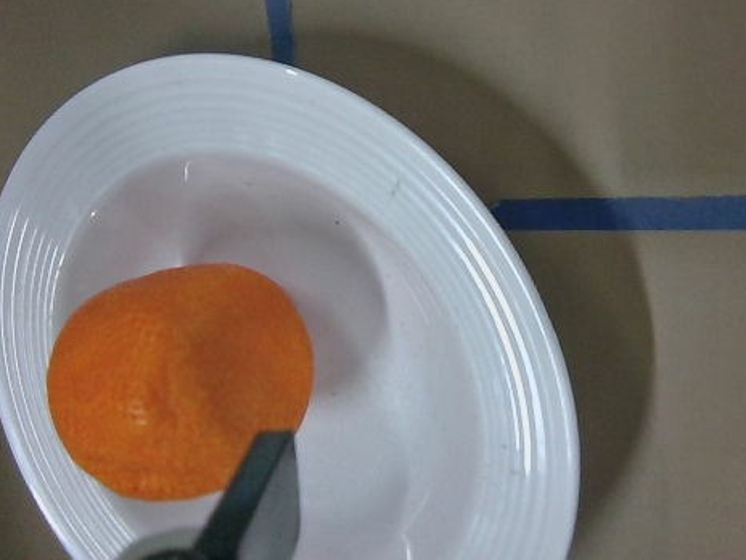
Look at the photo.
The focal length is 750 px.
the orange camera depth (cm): 20.1
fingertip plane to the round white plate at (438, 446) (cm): 7.6
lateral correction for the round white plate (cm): left by 2.1
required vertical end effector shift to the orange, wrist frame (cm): up by 0.2
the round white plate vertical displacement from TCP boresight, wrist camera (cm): down by 3.8
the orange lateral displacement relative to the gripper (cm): left by 8.8
